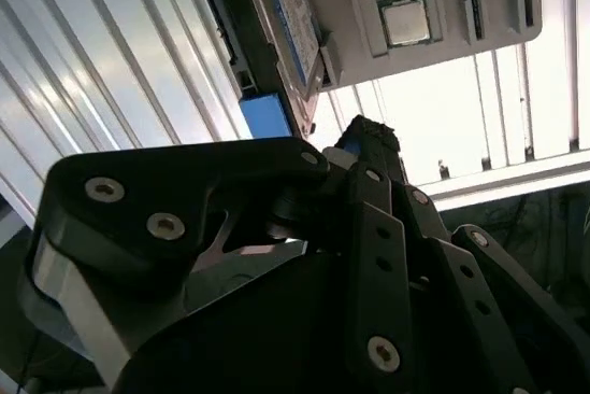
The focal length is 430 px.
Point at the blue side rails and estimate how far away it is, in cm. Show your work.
Position in the image: (263, 113)
Opposite edges: (247, 123), (284, 111)
Size in the image = √((284 - 247)² + (123 - 111)²) = 39 px
Actual size ≈ 2.0 cm
Distance = focal length × actual size / size in the image = 430 × 2.0 / 39 = 22.1 cm
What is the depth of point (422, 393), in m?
0.071
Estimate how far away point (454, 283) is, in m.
0.091
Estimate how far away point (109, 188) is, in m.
0.076
